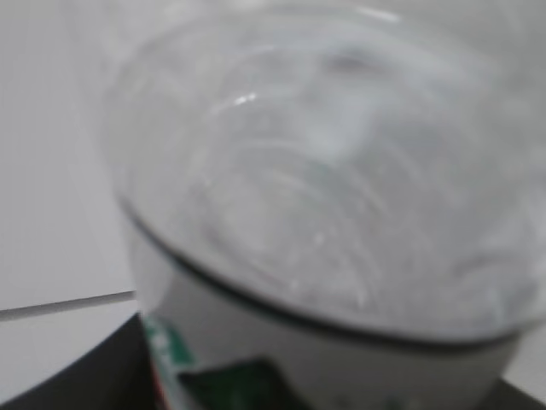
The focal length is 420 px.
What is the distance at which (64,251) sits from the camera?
0.996 feet

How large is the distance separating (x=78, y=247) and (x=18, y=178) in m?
0.064

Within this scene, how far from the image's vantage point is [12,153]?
27.4cm

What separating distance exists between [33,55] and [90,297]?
0.177 m

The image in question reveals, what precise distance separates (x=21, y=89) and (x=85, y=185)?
7.5cm

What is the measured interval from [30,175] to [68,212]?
0.036m

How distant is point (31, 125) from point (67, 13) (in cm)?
7.9

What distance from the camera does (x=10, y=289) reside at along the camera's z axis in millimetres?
283

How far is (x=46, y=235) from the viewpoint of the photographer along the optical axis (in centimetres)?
29.4

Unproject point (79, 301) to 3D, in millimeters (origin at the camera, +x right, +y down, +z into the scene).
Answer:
(-145, 82, 317)

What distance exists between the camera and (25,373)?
0.298 meters

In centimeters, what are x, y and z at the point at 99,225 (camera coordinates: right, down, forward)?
(-13.1, 2.6, 31.9)

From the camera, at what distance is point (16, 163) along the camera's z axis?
276 mm

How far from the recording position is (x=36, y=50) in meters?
0.277

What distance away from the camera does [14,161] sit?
276 millimetres

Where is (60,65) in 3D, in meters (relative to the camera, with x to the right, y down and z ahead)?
(-0.144, -0.085, 0.287)

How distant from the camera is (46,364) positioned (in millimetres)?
307
